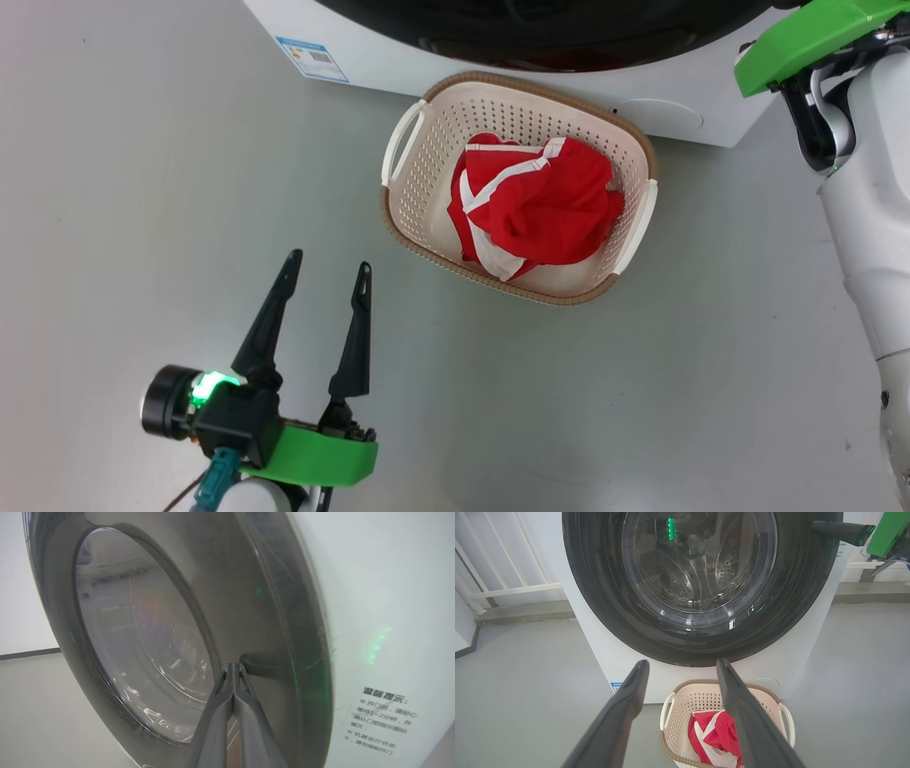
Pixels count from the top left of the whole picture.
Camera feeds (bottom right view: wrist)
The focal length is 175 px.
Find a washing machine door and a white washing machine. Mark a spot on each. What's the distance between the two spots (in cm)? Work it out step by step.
Washing machine door: at (596, 583), depth: about 33.6 cm
White washing machine: at (622, 653), depth: about 47.3 cm
Gap across the image: about 15.1 cm
Depth gap = 47.3 - 33.6 = 13.7 cm
Total distance = sqrt(gap across the image^2 + depth gap^2) = sqrt(15.1^2 + 13.7^2) = 20.4 cm
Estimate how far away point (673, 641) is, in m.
0.422
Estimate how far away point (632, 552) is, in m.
0.349
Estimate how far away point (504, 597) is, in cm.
127.0
